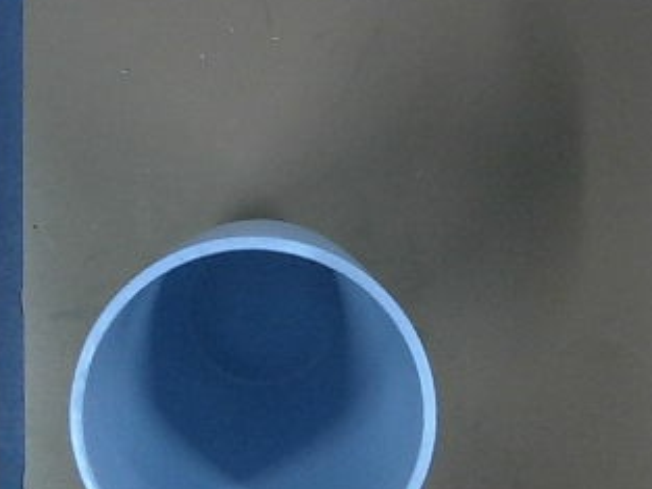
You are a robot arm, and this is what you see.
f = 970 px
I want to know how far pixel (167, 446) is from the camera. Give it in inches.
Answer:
Around 10.0 in.
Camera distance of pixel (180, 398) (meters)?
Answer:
It's 0.280 m away.
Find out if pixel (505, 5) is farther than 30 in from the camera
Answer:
no
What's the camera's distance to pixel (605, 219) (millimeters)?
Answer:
That's 312 mm.
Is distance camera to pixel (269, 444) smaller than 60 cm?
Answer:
yes
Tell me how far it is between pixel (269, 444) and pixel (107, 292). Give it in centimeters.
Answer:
Best guess: 7.4 cm.
